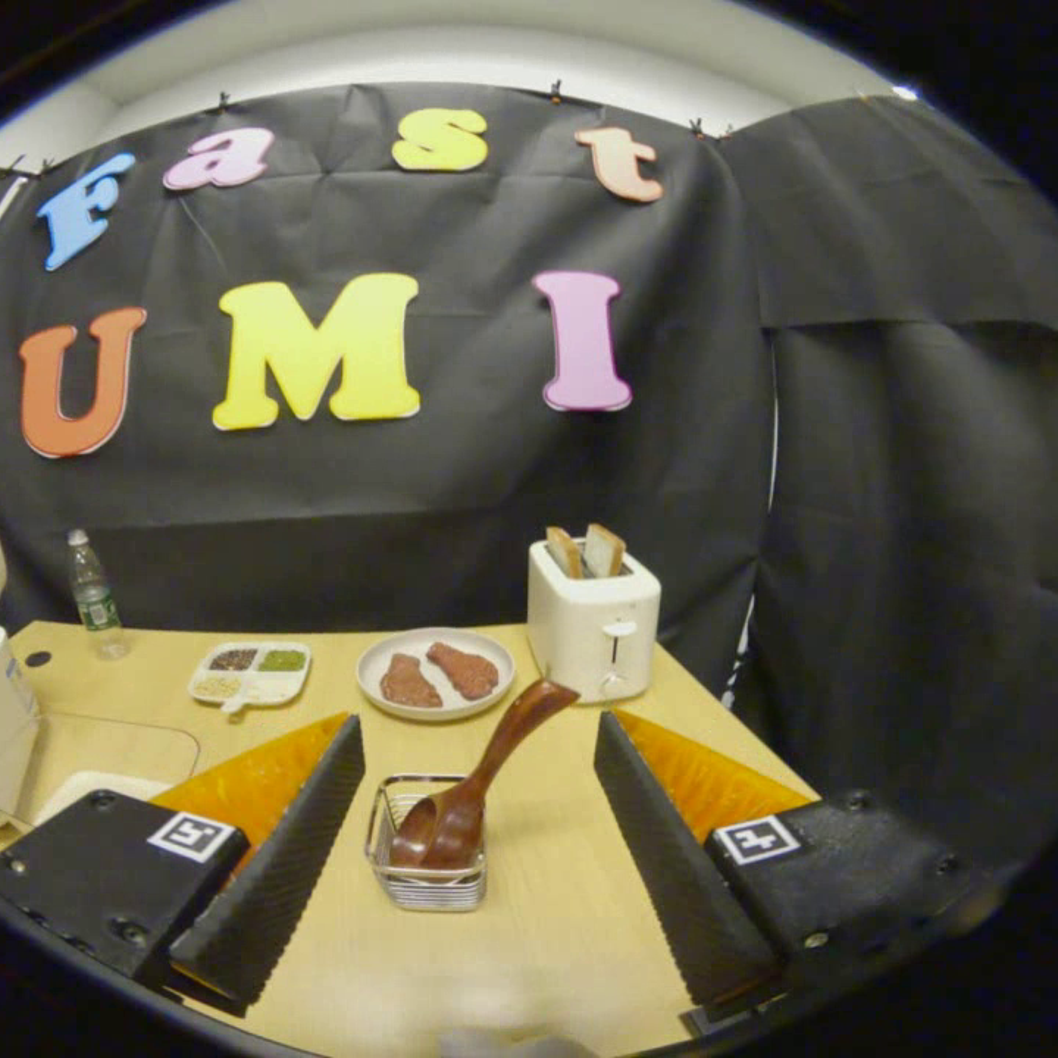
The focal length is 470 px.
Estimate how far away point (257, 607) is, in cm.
74.8
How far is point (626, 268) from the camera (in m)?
0.736
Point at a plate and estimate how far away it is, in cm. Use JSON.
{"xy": [413, 641], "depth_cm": 64.0}
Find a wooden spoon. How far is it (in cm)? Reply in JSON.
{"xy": [440, 832], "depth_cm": 23.0}
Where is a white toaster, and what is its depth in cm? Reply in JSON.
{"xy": [597, 612], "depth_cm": 46.7}
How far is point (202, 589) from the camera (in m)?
0.720
